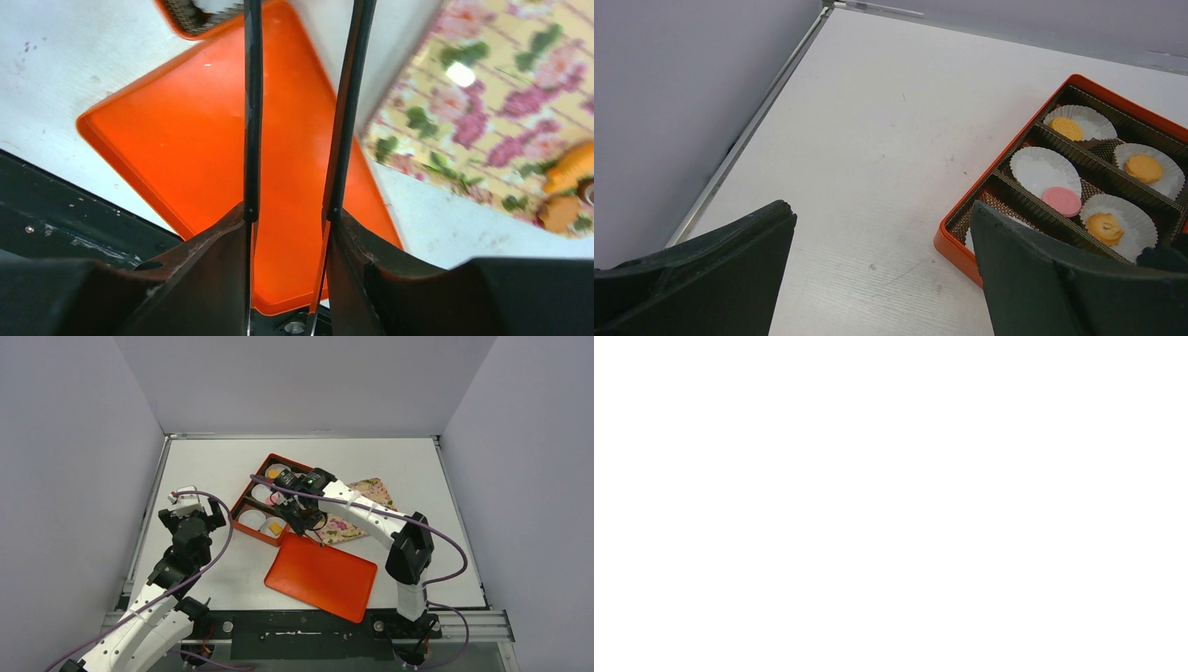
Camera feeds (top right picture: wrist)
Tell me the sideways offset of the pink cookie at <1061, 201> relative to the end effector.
Right: 21.7 cm
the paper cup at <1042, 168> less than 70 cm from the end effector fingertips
Yes
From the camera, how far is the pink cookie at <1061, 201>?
37.5 cm
